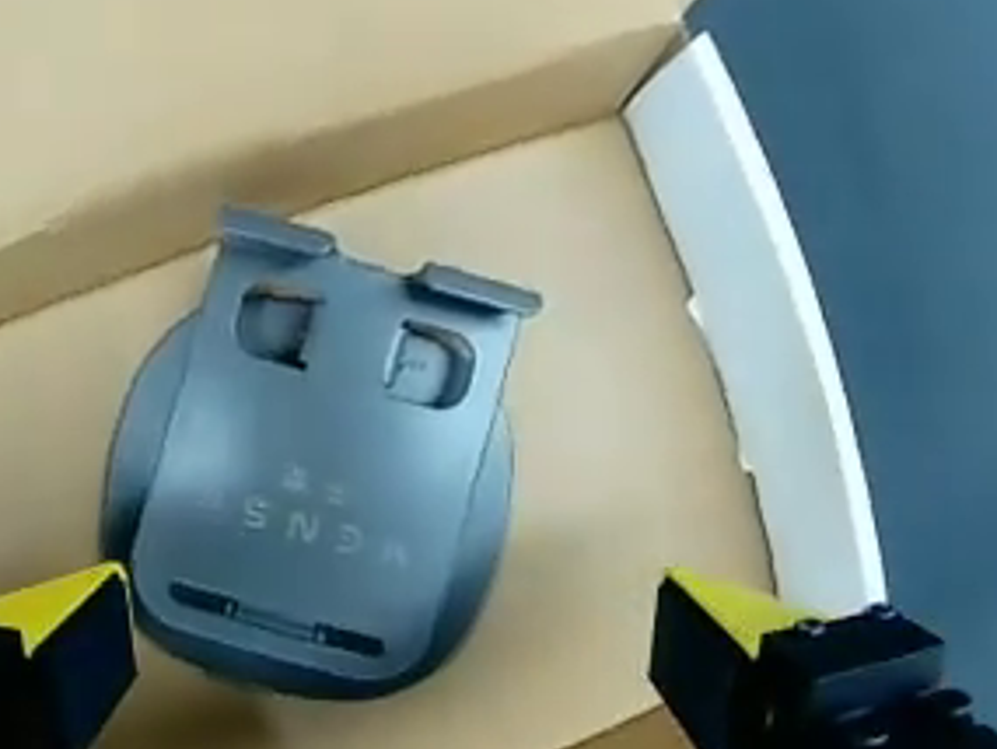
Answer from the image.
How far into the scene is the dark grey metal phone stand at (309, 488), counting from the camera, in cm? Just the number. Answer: 13
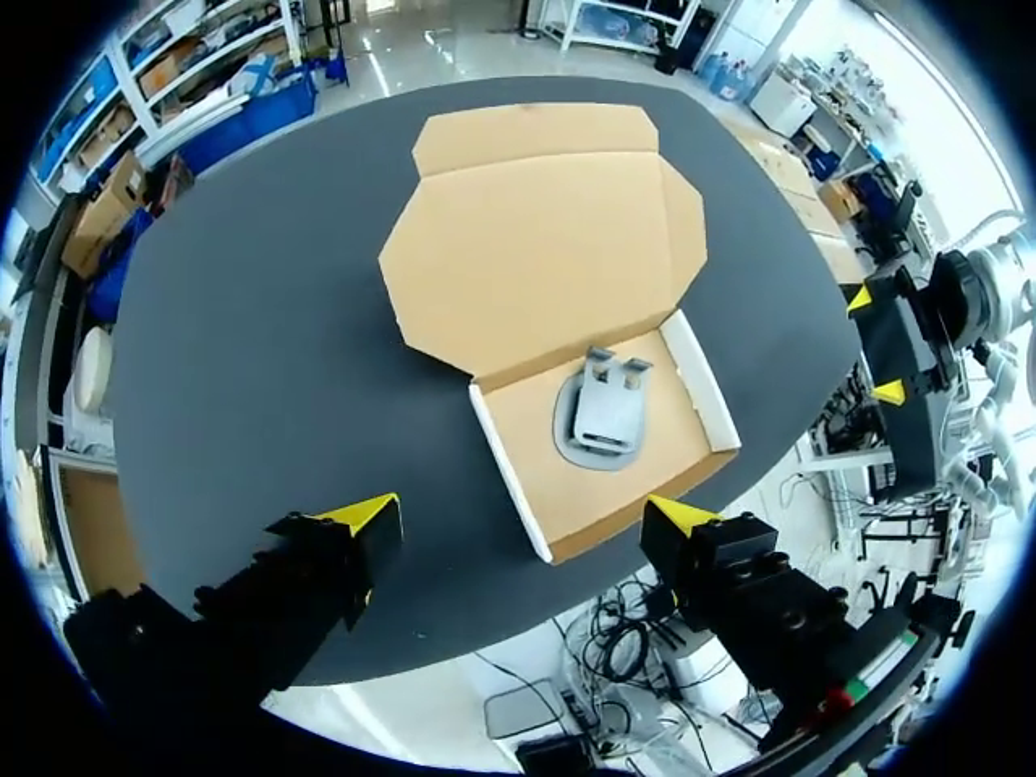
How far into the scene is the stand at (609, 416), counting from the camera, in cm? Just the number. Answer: 26
